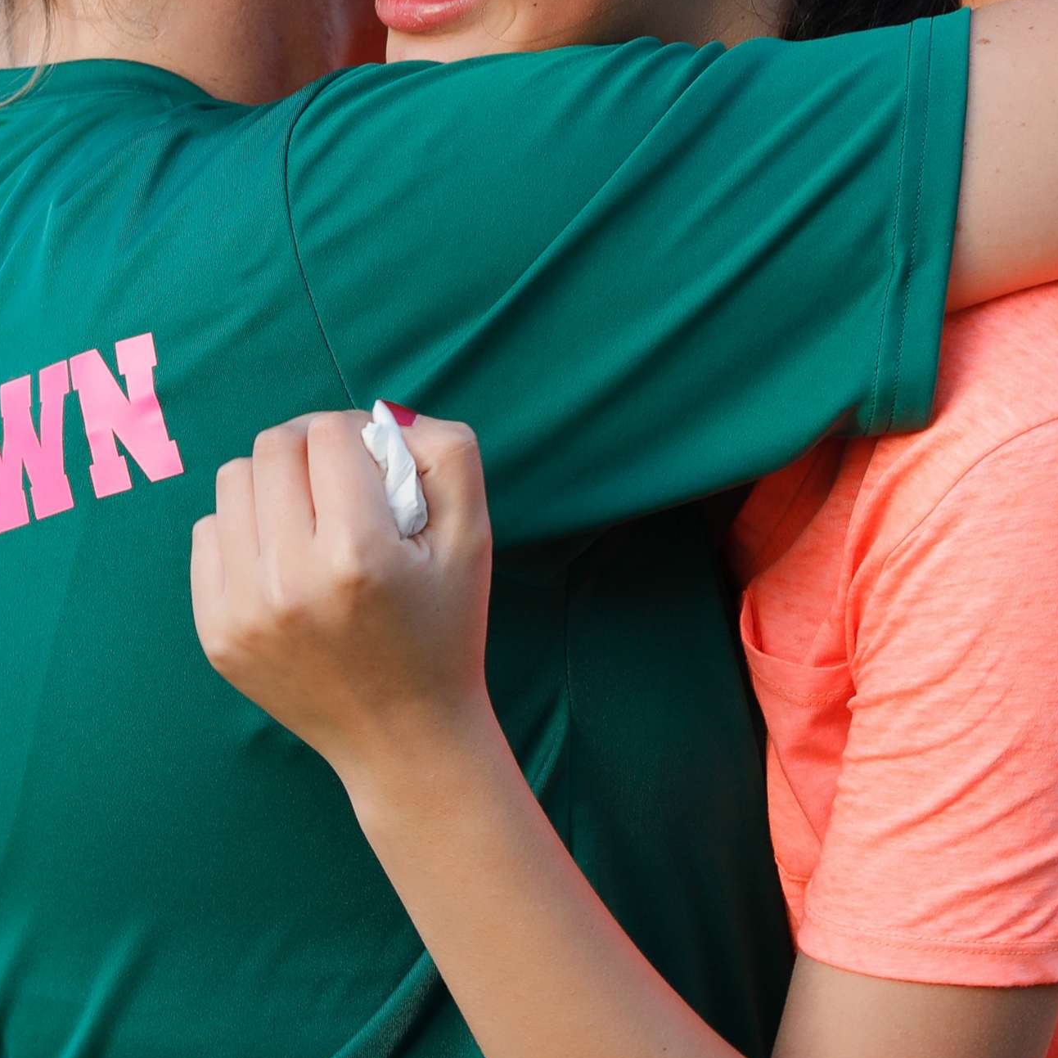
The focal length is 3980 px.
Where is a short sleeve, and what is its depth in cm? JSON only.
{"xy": [638, 256], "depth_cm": 129.2}
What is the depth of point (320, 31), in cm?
147.3
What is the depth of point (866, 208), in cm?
128.9
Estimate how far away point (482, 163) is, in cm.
129.6
